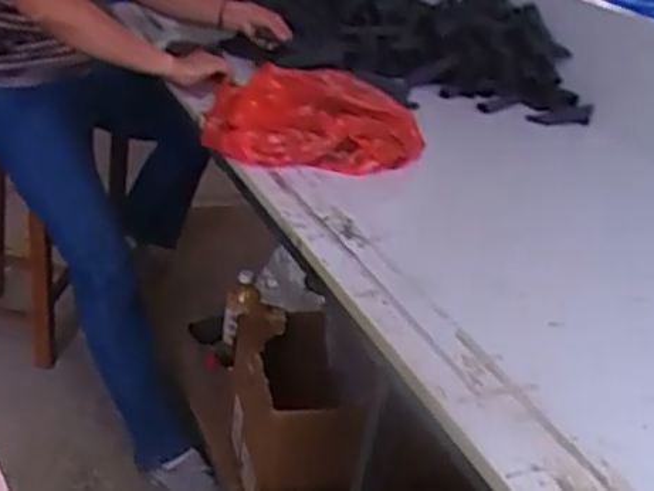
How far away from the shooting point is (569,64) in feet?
5.954

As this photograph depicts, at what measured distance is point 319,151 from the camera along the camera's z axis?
128.3 centimetres

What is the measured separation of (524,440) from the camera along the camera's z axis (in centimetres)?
75.0

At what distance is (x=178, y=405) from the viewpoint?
1668mm

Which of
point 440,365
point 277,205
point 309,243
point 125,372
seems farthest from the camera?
point 125,372

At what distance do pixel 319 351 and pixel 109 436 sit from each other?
1.863 feet

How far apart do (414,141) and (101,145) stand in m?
1.081

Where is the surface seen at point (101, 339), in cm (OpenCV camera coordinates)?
(-49.4, 20.7, 173.5)

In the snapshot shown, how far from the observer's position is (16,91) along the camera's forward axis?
1616mm

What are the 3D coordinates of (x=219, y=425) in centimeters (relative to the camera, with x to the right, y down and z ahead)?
(-22.0, 36.7, 161.7)

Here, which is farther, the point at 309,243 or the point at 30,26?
the point at 30,26

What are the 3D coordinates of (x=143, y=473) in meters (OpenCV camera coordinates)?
(-0.385, 0.479, 1.663)

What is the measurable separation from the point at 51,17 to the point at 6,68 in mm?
299

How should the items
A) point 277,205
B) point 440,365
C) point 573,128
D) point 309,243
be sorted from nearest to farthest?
point 440,365 → point 309,243 → point 277,205 → point 573,128

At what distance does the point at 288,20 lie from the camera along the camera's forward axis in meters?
1.852

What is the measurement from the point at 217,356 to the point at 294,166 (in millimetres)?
727

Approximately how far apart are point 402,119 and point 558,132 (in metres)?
0.581

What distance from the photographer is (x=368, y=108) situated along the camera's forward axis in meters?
1.472

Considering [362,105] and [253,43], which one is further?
[253,43]

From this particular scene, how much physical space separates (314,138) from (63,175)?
697mm

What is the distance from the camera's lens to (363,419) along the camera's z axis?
1.231 meters

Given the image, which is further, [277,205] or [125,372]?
[125,372]

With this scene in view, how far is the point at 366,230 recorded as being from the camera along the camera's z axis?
1107mm
